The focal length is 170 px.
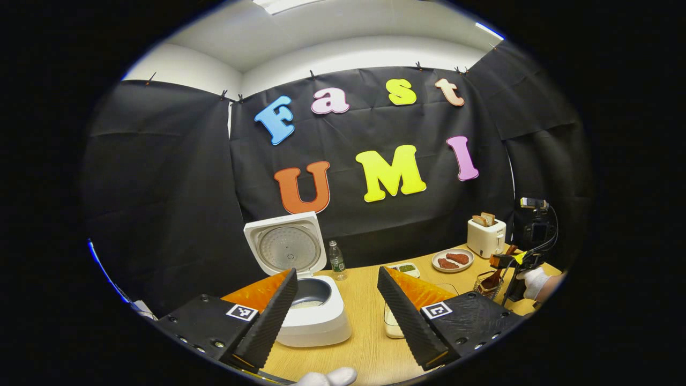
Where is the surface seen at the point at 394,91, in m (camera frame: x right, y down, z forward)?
(0.312, -0.698, 0.815)

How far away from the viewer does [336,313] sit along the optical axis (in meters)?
0.274

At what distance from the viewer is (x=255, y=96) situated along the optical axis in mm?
861

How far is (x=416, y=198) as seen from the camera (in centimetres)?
83.6

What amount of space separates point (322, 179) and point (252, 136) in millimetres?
535

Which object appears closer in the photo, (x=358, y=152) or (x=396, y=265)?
(x=396, y=265)

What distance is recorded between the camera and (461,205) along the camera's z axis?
2.667 feet

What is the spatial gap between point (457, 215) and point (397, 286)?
0.953m

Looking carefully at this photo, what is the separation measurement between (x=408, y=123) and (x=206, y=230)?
3.986 feet

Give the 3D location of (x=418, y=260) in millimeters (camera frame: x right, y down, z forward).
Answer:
(348, 341, 672)

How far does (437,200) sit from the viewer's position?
2.686 feet

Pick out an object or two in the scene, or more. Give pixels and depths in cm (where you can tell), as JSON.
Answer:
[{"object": "water bottle", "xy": [336, 260]}, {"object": "rice cooker", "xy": [313, 316], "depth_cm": 27.1}]

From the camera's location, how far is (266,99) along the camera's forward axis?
2.837 ft

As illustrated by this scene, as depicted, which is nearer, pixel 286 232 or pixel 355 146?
pixel 286 232

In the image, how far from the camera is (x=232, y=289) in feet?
2.060

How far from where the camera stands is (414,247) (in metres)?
0.842

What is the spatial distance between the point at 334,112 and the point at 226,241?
0.976m

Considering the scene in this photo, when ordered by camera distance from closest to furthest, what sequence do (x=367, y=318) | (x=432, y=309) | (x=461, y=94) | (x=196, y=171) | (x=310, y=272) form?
(x=432, y=309), (x=367, y=318), (x=310, y=272), (x=196, y=171), (x=461, y=94)
